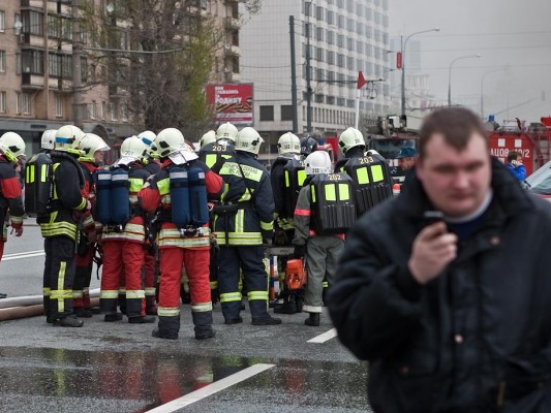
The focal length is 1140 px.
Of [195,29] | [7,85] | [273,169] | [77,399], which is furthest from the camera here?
[7,85]

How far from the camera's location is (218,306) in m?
13.1

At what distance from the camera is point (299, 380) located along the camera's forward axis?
318 inches

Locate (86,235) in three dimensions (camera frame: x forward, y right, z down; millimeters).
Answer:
(11692, -1938, 302)

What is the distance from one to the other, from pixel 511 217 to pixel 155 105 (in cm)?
3998

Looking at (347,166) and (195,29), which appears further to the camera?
(195,29)

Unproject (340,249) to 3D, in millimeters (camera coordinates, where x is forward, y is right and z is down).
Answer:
(11280, 644, 424)

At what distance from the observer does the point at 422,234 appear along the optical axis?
267 centimetres

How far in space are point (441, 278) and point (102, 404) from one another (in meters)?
4.85

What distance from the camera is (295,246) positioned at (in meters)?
11.9

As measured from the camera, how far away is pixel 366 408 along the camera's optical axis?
710cm

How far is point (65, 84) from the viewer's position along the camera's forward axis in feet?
215

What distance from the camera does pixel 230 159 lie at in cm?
1122

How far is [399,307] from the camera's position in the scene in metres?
2.78

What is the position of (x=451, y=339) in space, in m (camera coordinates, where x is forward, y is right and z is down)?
(2.84, 0.44, 0.33)

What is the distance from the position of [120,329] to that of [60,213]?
1.27 meters

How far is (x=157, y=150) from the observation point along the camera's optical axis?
10385mm

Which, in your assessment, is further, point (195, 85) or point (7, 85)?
point (7, 85)

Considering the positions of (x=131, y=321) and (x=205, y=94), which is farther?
(x=205, y=94)

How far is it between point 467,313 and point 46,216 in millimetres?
8593

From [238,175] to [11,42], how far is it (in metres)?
53.3

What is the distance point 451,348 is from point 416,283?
0.20 m

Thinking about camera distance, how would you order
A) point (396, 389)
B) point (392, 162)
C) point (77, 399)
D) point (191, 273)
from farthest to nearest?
point (392, 162)
point (191, 273)
point (77, 399)
point (396, 389)
